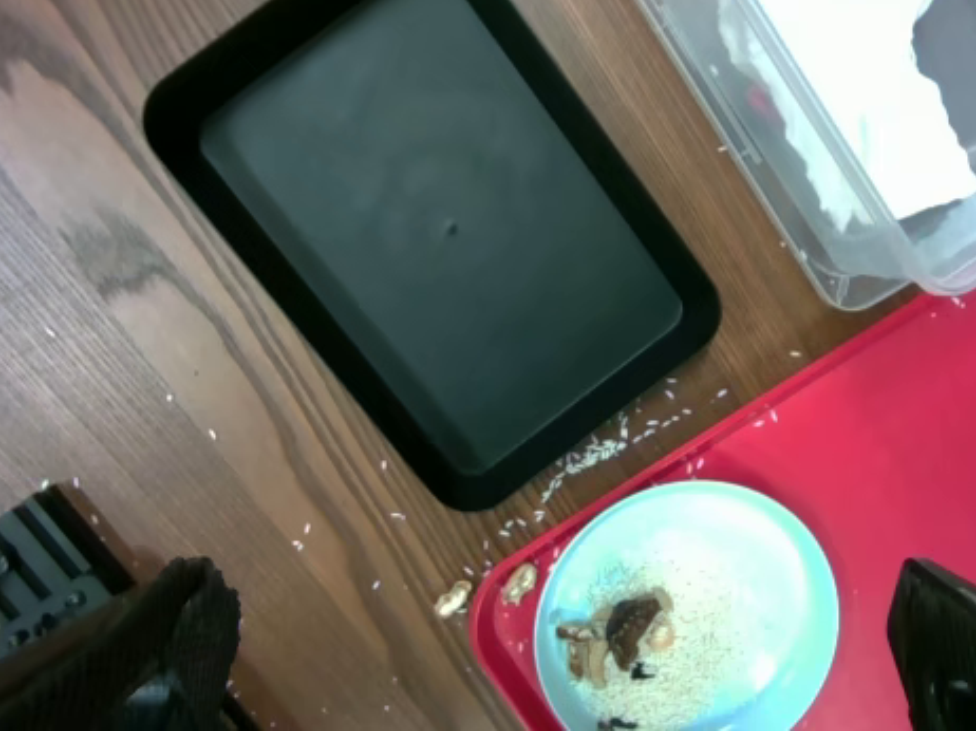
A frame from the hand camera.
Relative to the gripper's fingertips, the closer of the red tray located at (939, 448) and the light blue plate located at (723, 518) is the light blue plate.
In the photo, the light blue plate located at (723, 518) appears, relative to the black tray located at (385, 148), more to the right.
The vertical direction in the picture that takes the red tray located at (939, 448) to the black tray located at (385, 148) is up.
